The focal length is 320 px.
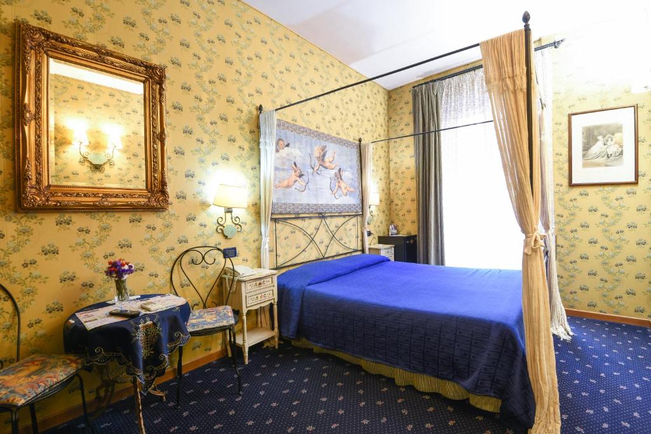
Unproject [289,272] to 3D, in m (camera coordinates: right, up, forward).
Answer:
(-0.39, -0.61, 3.51)

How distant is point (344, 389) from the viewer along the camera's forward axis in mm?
2465

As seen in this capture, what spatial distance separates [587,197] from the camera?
397cm

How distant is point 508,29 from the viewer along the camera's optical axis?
4.03 m

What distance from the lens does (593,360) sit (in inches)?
111

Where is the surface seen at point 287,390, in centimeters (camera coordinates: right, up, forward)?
(-29, -134, 247)

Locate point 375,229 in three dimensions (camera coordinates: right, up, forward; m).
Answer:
(0.85, -0.22, 5.44)

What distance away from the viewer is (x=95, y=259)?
90.8 inches

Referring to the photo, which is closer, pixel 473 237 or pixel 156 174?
pixel 156 174

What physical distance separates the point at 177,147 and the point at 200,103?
0.50 meters

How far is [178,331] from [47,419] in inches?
40.4

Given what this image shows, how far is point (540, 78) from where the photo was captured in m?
4.13

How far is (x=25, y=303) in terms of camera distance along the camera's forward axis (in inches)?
80.4

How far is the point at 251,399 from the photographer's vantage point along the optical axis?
2.36m

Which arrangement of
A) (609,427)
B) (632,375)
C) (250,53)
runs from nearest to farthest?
(609,427) < (632,375) < (250,53)

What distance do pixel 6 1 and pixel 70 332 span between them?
6.82 ft

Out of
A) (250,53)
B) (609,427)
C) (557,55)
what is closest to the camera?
(609,427)

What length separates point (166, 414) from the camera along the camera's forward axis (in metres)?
2.20

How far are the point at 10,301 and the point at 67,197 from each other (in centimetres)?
72

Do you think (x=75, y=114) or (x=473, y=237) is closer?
(x=75, y=114)

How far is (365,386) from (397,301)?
0.70 metres

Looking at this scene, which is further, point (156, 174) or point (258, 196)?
point (258, 196)

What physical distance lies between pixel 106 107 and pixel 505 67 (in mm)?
2748
